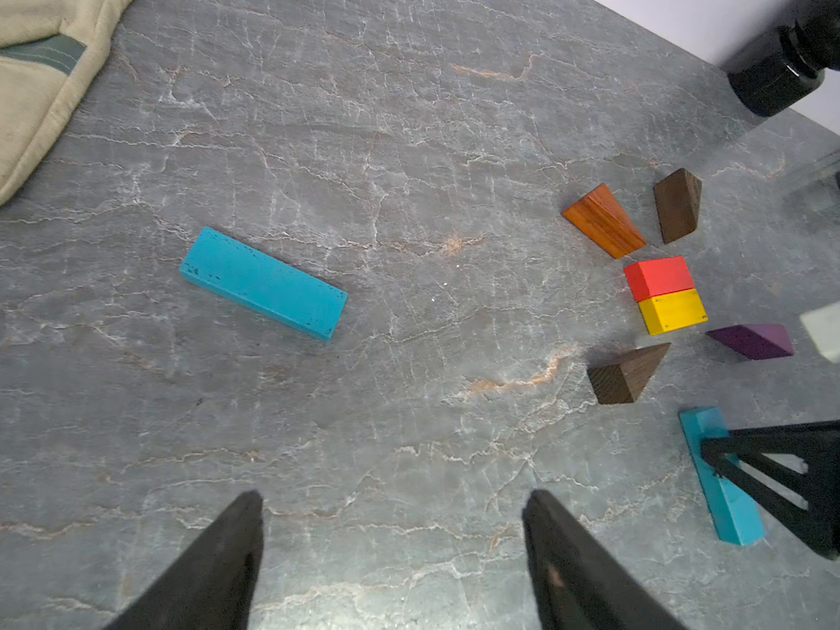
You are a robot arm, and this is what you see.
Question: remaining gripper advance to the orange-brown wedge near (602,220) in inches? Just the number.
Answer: 9.2

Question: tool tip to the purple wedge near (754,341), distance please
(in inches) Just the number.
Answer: 15.6

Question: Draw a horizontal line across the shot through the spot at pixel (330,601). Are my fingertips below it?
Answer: no

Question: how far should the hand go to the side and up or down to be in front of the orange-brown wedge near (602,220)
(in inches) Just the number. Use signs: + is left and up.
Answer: (-7.1, 0.7)

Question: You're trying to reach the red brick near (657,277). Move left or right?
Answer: right

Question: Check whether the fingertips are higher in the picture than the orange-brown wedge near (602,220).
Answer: no

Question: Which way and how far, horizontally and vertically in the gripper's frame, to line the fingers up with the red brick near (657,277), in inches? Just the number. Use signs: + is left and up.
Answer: (-9.2, -1.0)

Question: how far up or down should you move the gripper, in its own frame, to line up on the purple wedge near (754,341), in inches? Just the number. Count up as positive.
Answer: -3.1

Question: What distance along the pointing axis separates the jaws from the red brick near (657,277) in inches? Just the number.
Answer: 8.7

